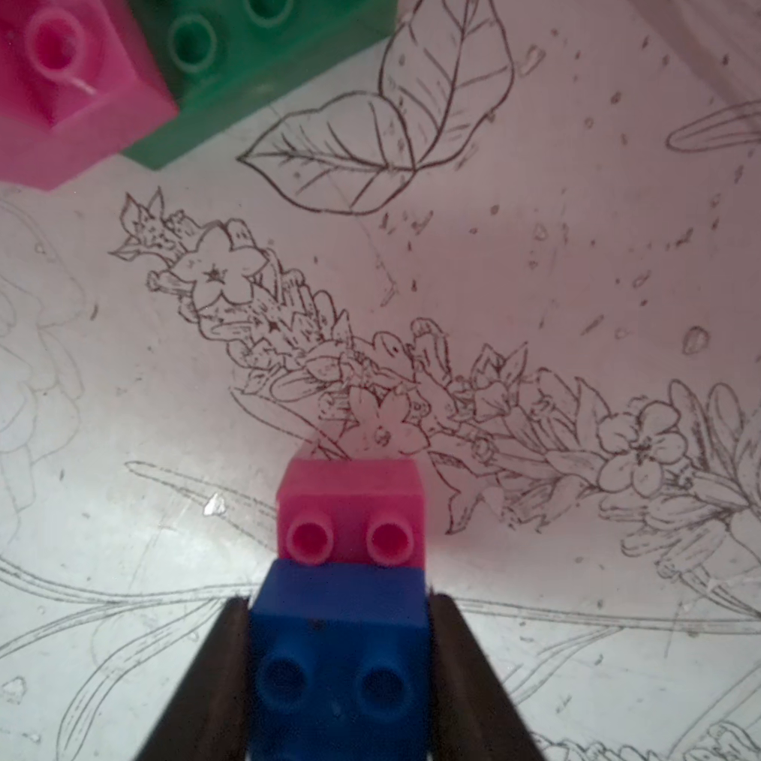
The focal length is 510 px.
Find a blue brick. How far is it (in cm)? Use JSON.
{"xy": [340, 676], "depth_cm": 8.4}
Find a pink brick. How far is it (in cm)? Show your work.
Pixel: (351, 507)
Edges: (277, 513), (425, 513)
Span in pixels = 425 - 277 = 148 px
Real span ≈ 3.0 cm
Distance from the camera = focal length * real span / span in pixels = 510 * 3.0 / 148 = 10.3 cm
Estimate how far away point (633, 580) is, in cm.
12.5
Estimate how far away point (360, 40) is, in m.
0.109
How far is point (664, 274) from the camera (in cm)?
11.7
